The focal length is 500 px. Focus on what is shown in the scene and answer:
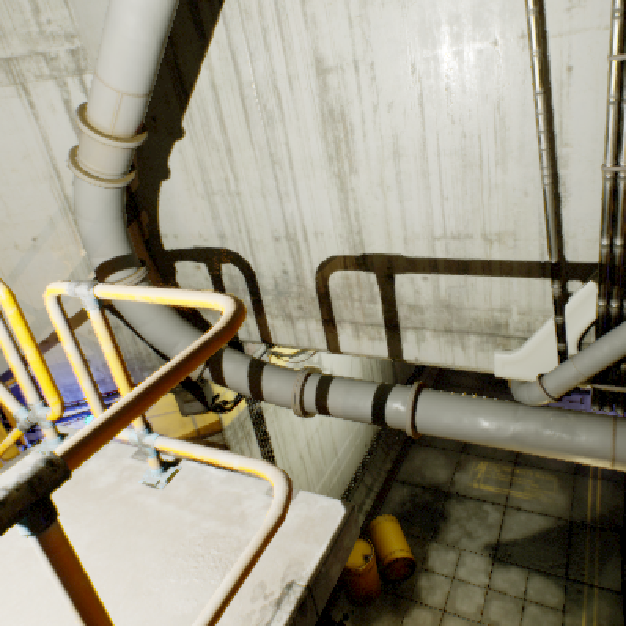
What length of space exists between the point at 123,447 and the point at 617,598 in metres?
10.9

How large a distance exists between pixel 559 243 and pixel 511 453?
36.1ft

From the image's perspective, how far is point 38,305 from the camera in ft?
24.4

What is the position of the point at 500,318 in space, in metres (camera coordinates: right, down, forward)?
(1.99, 0.04, 5.10)

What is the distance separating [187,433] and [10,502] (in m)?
7.51

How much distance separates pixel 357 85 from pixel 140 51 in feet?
6.31

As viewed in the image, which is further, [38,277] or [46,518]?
[38,277]

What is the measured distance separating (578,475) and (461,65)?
1210cm

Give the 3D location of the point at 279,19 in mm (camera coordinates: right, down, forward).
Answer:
(-308, -2857, 4752)

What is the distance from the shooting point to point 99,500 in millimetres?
3263

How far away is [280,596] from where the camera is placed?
96.0 inches

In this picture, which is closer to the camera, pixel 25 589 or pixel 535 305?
pixel 25 589

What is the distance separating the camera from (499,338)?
17.1 feet

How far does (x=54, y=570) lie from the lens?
149 centimetres

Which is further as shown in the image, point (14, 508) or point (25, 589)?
point (25, 589)

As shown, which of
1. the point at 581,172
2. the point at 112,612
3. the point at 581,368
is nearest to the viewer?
the point at 112,612

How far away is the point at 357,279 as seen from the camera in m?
5.76

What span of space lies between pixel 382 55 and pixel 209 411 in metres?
6.07

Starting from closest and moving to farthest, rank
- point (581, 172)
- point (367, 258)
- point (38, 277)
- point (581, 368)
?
point (581, 172), point (581, 368), point (367, 258), point (38, 277)

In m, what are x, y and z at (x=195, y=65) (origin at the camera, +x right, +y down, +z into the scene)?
(-1.25, -2.71, 5.46)

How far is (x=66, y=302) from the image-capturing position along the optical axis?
7.46 meters

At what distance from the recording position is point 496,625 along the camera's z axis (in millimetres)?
10148

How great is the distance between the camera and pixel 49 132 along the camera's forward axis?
6475mm
